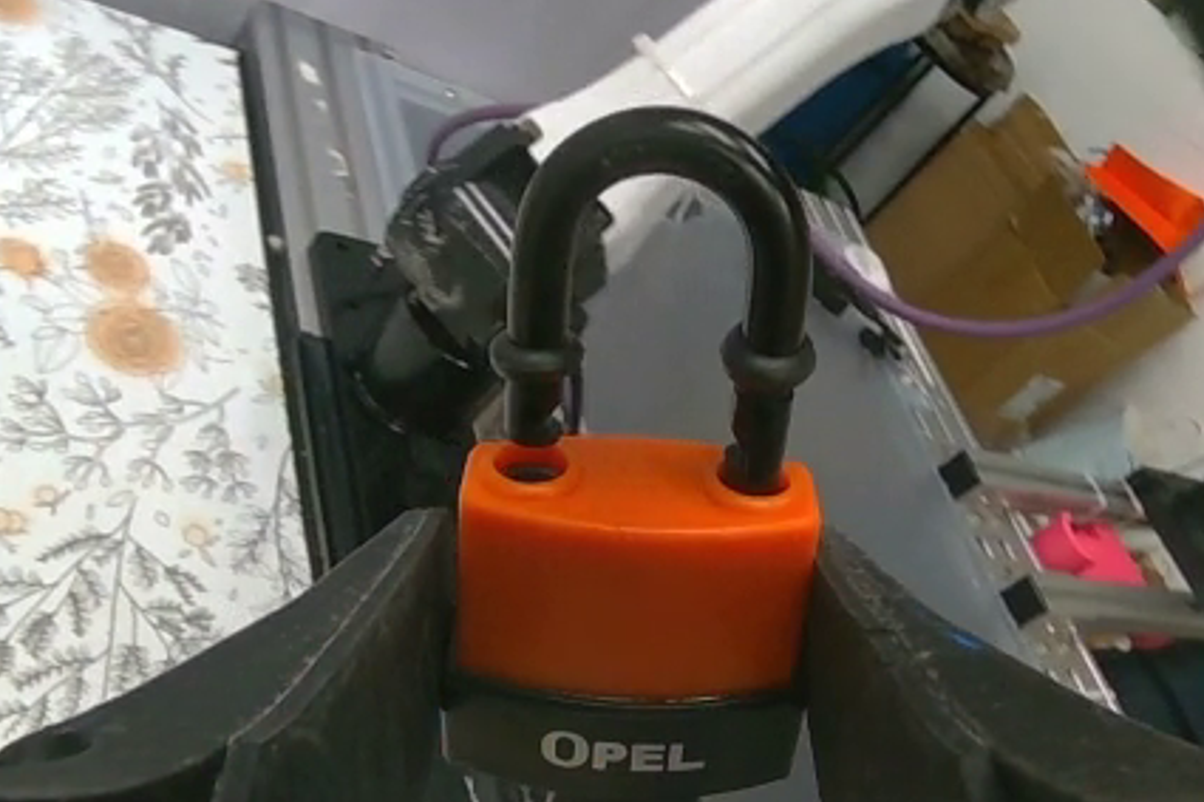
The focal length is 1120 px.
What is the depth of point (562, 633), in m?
0.127
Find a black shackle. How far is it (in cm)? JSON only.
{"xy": [650, 140], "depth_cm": 11.2}
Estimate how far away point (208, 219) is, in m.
0.539
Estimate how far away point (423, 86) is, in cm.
72.4
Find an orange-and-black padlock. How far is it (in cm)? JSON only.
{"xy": [633, 565], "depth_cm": 12.3}
